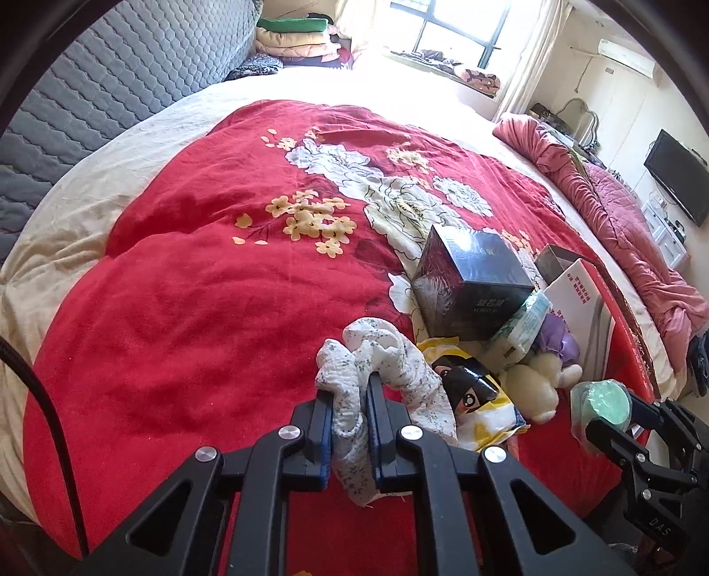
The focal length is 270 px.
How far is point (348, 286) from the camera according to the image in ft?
0.723

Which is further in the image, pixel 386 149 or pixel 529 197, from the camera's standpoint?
pixel 529 197

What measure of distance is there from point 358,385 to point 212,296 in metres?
0.133

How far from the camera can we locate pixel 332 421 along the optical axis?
0.094 m

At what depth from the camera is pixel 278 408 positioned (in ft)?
0.502

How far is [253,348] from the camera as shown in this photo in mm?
169

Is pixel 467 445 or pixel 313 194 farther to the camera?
pixel 313 194

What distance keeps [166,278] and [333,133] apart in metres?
0.393

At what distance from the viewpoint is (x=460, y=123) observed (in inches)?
33.42

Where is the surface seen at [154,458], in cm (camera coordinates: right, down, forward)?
(-11.6, 8.7, 11.1)

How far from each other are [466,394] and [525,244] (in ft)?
1.081

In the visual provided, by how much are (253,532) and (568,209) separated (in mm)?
1007

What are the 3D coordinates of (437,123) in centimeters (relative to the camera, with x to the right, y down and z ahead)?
(27.9, -60.6, 70.3)

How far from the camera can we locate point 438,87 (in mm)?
2013

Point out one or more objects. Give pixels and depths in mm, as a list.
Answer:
- red bedspread (199,310): 170 mm
- floral scrunchie (411,376): 121 mm

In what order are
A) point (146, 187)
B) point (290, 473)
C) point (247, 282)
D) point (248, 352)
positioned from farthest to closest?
point (146, 187), point (247, 282), point (248, 352), point (290, 473)

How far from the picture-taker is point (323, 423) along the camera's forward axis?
0.084 meters

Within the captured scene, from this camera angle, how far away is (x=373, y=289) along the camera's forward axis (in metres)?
0.229
